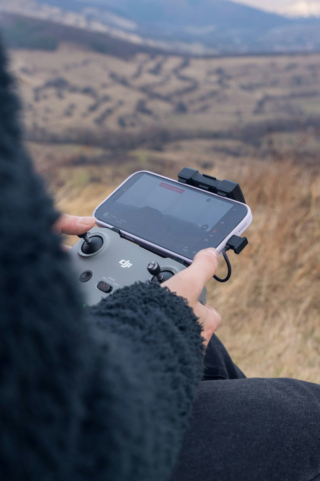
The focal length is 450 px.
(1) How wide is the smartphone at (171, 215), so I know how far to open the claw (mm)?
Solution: 76 millimeters
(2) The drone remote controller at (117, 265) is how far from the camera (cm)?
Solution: 41.8 centimeters
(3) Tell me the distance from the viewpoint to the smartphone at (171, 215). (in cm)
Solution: 45.3 centimeters
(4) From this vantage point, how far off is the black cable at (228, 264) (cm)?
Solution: 42.0 centimeters
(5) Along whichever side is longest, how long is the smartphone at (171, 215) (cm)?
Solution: 15.0 centimeters
